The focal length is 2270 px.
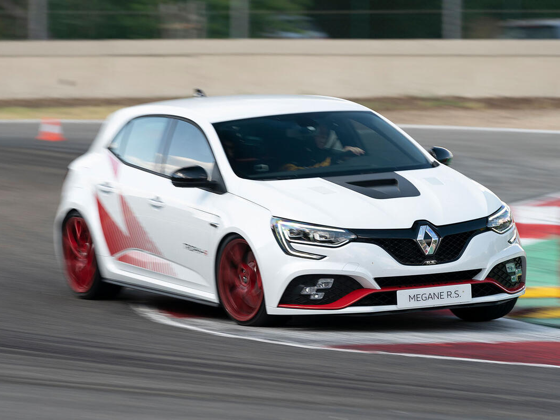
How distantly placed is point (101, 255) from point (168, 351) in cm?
455

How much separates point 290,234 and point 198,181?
1392mm

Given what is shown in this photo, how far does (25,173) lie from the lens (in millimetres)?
34767

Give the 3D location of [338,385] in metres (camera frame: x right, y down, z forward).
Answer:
(0.30, 0.91, 11.75)

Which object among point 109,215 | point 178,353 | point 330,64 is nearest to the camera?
point 178,353

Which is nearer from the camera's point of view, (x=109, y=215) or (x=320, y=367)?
(x=320, y=367)

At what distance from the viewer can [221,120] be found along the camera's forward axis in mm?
16721

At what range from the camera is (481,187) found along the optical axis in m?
16.0

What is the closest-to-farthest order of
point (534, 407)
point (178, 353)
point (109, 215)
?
point (534, 407), point (178, 353), point (109, 215)

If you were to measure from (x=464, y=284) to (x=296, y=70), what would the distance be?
144 feet

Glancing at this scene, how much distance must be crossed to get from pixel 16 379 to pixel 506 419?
9.97ft

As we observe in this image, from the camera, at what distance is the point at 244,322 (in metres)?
15.1

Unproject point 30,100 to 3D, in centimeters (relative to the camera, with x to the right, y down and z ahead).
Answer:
(-660, -291, 6015)

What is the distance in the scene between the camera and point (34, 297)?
59.7 feet

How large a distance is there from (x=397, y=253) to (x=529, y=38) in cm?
4171

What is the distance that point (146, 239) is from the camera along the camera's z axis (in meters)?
17.0

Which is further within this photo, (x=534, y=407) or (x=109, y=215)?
(x=109, y=215)

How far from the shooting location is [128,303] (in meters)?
18.1

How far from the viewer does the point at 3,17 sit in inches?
2471

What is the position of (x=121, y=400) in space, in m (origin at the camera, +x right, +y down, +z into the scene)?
(-0.78, 0.94, 11.18)

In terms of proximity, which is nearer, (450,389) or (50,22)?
(450,389)

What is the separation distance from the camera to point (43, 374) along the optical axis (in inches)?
488

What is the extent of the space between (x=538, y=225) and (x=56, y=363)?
12507 millimetres
